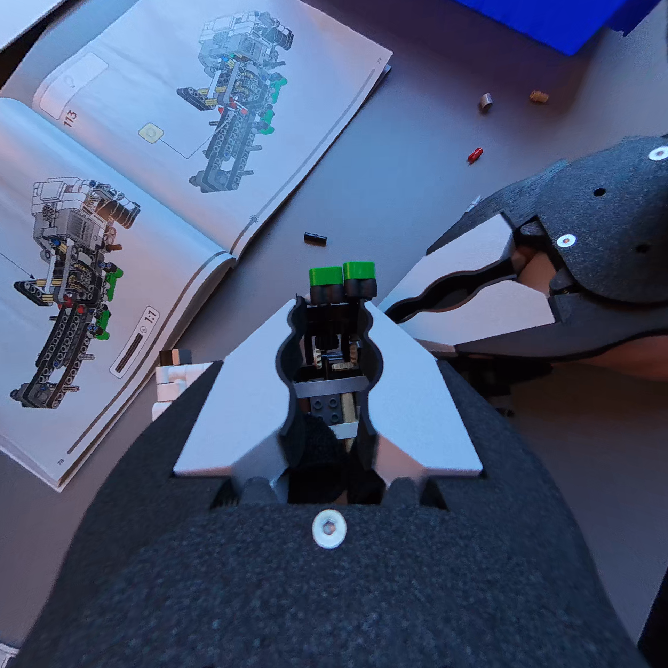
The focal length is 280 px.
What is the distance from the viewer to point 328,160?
20.9 centimetres

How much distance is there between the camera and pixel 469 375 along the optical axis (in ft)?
0.569

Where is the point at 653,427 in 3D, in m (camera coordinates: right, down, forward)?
(0.234, 0.068, 0.205)

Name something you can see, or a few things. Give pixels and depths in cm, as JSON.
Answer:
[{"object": "open instruction booklet", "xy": [152, 202], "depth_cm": 18.6}, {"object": "green-tipped lego assembly", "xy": [341, 286], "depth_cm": 12.7}]

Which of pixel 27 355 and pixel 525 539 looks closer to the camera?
pixel 525 539

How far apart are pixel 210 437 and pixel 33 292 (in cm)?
21.2

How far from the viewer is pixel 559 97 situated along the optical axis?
0.726 feet

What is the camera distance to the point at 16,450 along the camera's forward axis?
0.181 metres

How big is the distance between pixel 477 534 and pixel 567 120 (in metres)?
0.309

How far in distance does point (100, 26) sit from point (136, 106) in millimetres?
75

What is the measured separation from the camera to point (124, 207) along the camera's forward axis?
0.578 feet

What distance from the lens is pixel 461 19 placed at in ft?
0.730

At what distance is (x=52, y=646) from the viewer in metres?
0.041

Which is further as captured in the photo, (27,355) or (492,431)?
(27,355)

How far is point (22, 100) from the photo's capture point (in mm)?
200

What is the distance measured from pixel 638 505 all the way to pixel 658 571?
0.046 meters

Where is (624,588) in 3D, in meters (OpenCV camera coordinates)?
(0.203, 0.178, 0.196)

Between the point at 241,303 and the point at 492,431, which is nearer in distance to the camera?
the point at 492,431
